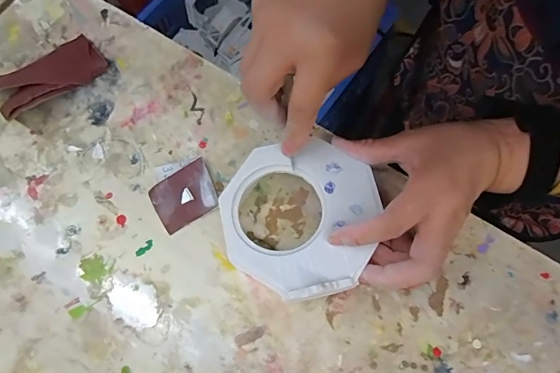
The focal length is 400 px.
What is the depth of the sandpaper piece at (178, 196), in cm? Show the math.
Edges: (156, 213), (212, 180)
Physical size ≈ 5.3 cm
Size in the image = sqrt((212 - 156)^2 + (213 - 180)^2) = 65 px
Distance from the camera = focal length * physical size / size in the image = 400 * 5.3 / 65 = 32.6 cm
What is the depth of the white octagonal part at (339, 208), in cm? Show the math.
Edges: (219, 209), (382, 209)
Physical size ≈ 11.8 cm
Size in the image = 382 - 219 = 163 px
Distance from the camera = focal length * physical size / size in the image = 400 * 11.8 / 163 = 29.0 cm
